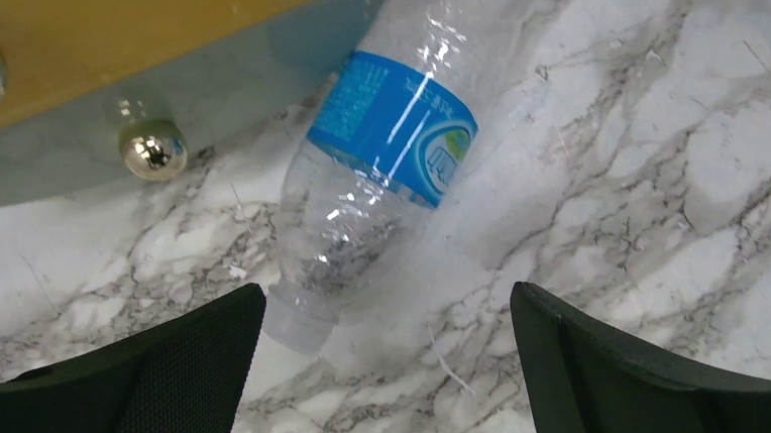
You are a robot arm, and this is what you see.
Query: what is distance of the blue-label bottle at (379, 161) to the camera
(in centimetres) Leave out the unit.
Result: 16
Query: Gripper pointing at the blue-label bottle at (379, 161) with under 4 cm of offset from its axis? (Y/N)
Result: Y.
